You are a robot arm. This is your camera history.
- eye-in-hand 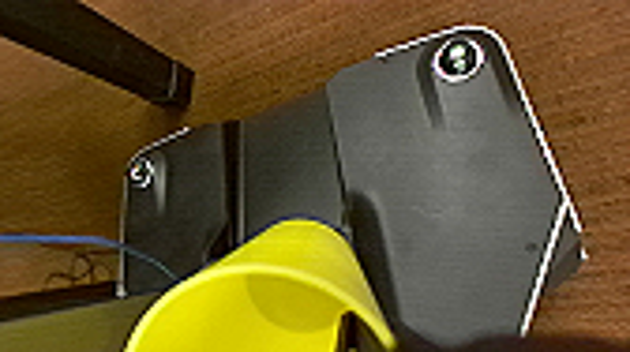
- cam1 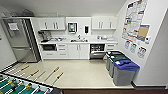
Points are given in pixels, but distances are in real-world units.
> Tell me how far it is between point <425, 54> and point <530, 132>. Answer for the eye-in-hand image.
About 166 millimetres.
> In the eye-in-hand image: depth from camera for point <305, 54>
About 701 millimetres.
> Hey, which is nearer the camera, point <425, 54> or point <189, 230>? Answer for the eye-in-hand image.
Point <425, 54>.
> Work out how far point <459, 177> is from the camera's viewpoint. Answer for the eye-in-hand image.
About 396 millimetres.
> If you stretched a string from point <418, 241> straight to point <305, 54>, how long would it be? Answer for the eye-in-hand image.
About 472 millimetres.
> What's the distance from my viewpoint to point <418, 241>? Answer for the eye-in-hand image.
About 392 millimetres.
